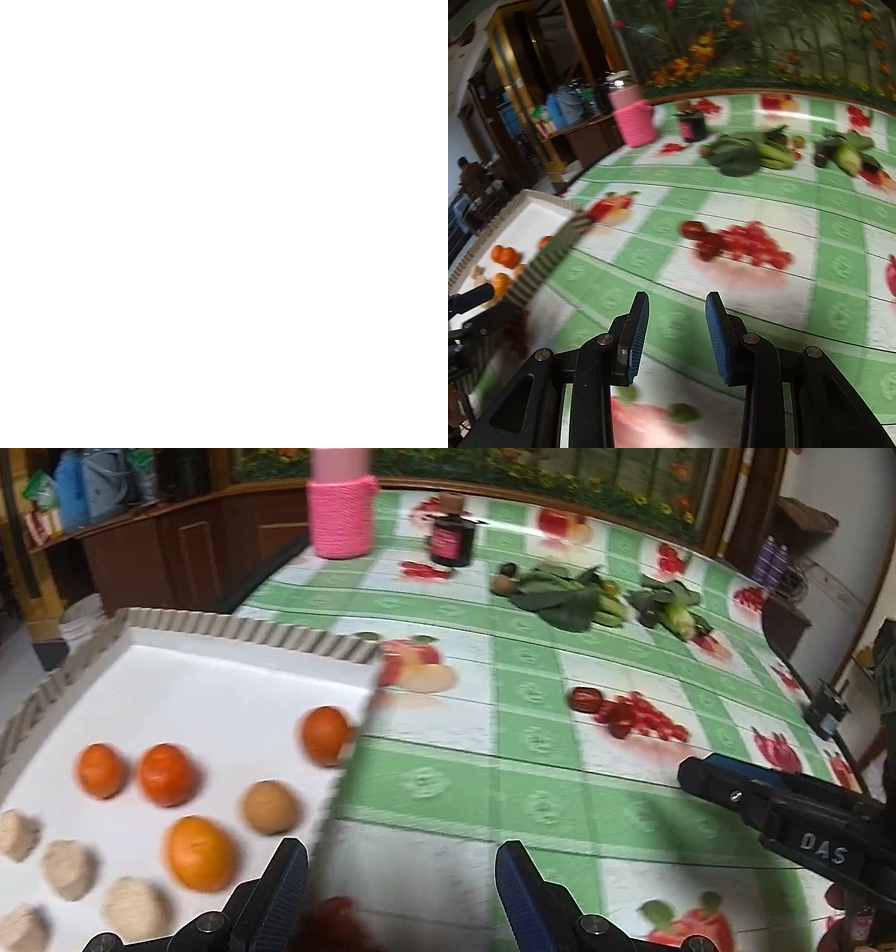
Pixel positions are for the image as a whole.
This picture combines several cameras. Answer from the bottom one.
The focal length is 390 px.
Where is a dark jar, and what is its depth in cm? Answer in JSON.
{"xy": [452, 540], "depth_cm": 40.8}
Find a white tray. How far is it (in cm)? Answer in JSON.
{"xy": [204, 684], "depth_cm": 24.5}
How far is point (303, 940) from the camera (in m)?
0.15
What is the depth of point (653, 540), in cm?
45.7
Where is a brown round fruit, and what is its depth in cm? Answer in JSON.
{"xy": [270, 807], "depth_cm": 16.8}
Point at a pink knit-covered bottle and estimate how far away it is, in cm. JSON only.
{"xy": [340, 502], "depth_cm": 37.6}
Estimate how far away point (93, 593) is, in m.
1.35
